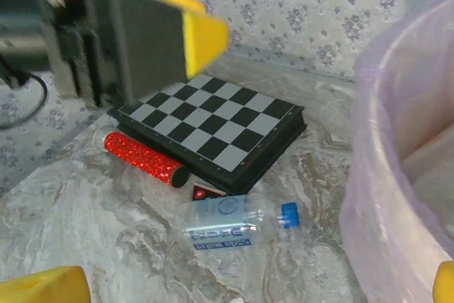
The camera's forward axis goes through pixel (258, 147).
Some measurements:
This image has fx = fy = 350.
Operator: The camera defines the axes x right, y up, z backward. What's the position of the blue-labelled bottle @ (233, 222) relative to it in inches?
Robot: -1.2, -3.6, -17.1
